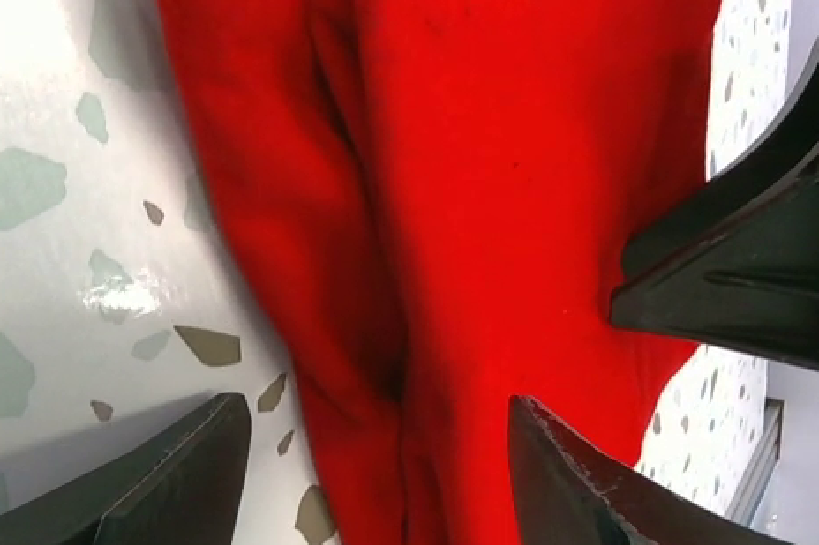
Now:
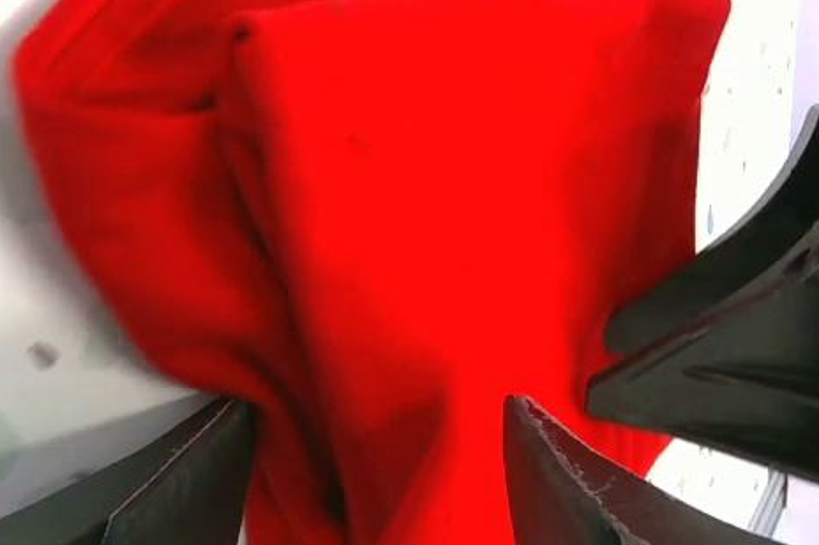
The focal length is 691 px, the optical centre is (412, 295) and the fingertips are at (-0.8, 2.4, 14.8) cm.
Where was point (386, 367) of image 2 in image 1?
[444, 245]
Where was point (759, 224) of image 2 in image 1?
[766, 151]
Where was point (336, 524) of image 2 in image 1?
[392, 404]
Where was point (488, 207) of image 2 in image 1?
[526, 113]
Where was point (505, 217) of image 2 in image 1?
[540, 126]
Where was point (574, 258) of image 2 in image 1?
[597, 177]
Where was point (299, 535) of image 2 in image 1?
[356, 416]
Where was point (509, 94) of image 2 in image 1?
[547, 7]
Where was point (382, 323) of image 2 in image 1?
[441, 202]
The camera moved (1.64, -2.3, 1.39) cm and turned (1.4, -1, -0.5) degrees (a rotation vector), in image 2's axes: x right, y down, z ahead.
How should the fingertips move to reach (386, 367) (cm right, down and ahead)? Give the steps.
In image 1: (444, 245)
Lens distortion: small
Without the rotation = (444, 245) rotated by (-1.4, 1, 0.5) degrees = (456, 262)
Shift in y = 262 - 367 = -105 px
Pixels from centre = 262 - 295 = -33 px
Depth = (focal length * move down - pixels from centre * move ahead) / shift = (691 * (-2.3) - (-33) * 1.39) / (-105) = (-1589.3 - (-45.87)) / (-105) = -1543.43 / (-105) = 14.7 cm
Right of the camera = (x - centre x) * depth / focal length = (386 - 412) * 14.7 / 691 = -0.6 cm
Down from the camera = (y - centre y) * depth / focal length = (367 - 295) * 14.7 / 691 = 1.5 cm
From the fingertips = (right, down, depth) - fingertips = (-0.6, 1.5, 14.7) - (-0.8, 2.4, 14.8) = (0.2, -0.9, -0.1) cm
Between the fingers? maybe
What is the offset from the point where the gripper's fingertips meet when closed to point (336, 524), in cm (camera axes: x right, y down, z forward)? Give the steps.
In image 1: (392, 404)
Lens distortion: small
Without the rotation = (392, 404) rotated by (-1.4, 1, 0.5) degrees = (403, 421)
Shift in y = 421 - 524 = -103 px
Pixels from centre = 421 - 295 = 126 px
Depth = (focal length * move down - pixels from centre * move ahead) / shift = (691 * (-2.3) - 126 * 1.39) / (-103) = (-1589.3 - 175.14) / (-103) = -1764.44 / (-103) = 17.1 cm
Right of the camera = (x - centre x) * depth / focal length = (336 - 412) * 17.1 / 691 = -1.9 cm
Down from the camera = (y - centre y) * depth / focal length = (524 - 295) * 17.1 / 691 = 5.7 cm
From the fingertips = (right, down, depth) - fingertips = (-1.9, 5.7, 17.1) - (-0.8, 2.4, 14.8) = (-1.1, 3.3, 2.3) cm
Between the fingers? no
